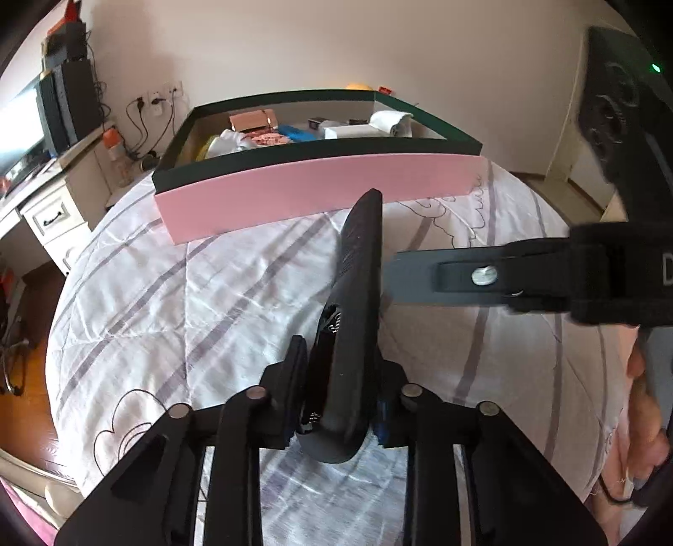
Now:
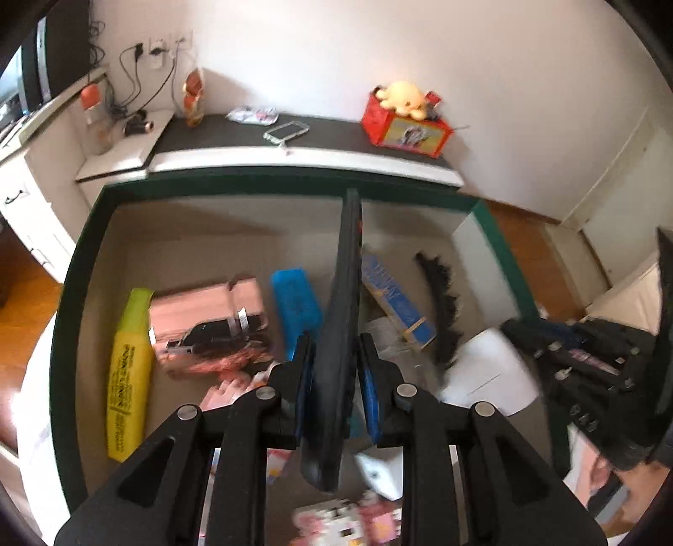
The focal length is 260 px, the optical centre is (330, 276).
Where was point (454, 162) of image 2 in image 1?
hidden
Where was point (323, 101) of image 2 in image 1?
hidden
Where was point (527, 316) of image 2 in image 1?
moved
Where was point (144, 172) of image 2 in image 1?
hidden
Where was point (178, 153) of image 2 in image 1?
hidden
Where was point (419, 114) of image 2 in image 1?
hidden
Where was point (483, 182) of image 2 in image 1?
hidden
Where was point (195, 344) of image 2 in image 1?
moved
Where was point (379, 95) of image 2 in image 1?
hidden
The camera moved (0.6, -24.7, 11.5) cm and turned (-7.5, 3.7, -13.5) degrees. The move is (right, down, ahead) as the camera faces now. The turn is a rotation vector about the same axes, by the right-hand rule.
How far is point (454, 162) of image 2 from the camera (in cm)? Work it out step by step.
Match in image 1: hidden, so can't triangulate
Depth ≈ 126.7 cm
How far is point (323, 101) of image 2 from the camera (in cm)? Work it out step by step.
Match in image 1: hidden, so can't triangulate
Depth ≈ 88.2 cm
